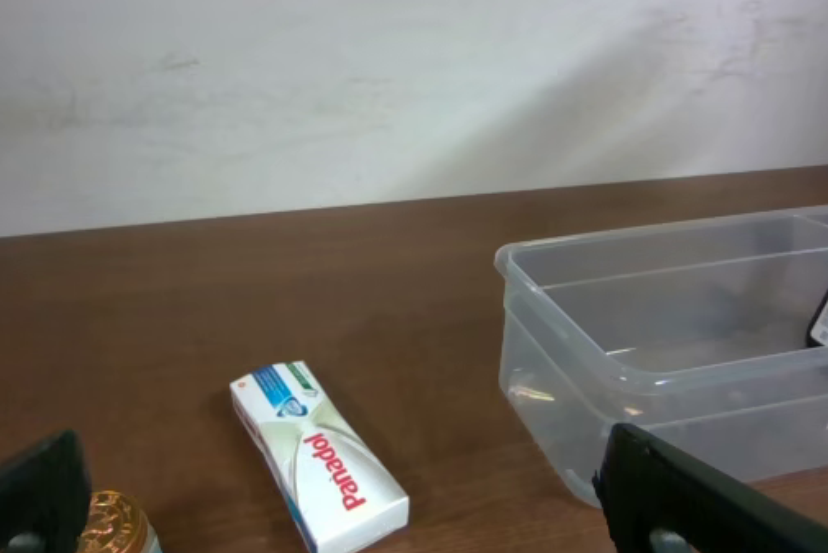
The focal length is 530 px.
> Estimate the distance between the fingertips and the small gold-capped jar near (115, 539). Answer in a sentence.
The small gold-capped jar near (115, 539) lies roughly 0.164 m from the fingertips.
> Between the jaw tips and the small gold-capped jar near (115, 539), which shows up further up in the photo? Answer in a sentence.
In the photo, the jaw tips appear further up.
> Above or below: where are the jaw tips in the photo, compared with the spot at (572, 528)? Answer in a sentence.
In the photo, the jaw tips are above the spot at (572, 528).
